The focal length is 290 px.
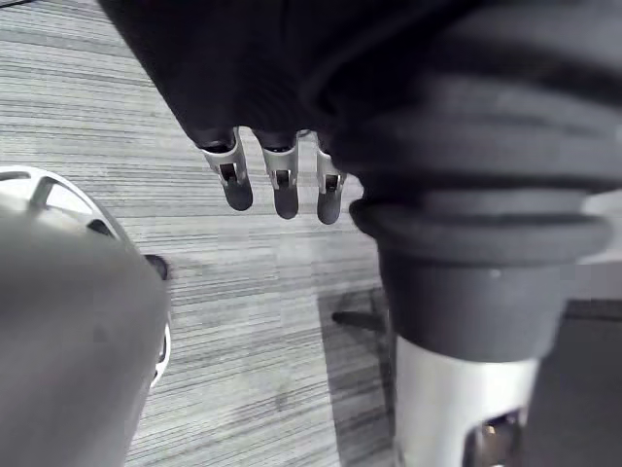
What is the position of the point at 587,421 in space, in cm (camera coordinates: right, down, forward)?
(23.3, 15.4, 25.8)

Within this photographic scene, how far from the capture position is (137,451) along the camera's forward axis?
0.52 m

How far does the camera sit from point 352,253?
2.444ft

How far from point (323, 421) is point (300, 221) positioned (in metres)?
0.45

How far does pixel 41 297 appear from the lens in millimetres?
121

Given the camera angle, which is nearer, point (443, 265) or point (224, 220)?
point (443, 265)

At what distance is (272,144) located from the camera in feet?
0.40

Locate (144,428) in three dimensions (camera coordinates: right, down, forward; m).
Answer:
(-0.313, 0.324, 0.526)

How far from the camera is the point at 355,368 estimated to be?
0.70 m

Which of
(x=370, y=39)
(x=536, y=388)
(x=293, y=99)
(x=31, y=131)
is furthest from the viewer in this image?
(x=31, y=131)

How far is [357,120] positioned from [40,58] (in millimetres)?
775

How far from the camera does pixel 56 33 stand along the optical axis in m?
0.55

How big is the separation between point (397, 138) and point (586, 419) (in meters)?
0.34

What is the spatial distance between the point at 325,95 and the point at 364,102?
1.1 centimetres

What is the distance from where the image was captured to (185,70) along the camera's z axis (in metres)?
0.07

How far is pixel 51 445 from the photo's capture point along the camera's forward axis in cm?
10.0

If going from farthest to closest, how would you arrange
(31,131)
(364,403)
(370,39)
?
1. (364,403)
2. (31,131)
3. (370,39)

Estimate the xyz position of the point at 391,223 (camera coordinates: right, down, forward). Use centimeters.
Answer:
(1.7, -0.5, 7.0)

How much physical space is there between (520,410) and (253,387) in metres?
0.62

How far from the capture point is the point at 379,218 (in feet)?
0.23

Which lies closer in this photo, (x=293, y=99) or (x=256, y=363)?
(x=293, y=99)

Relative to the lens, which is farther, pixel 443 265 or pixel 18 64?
pixel 18 64

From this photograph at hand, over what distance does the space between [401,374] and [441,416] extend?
13 millimetres
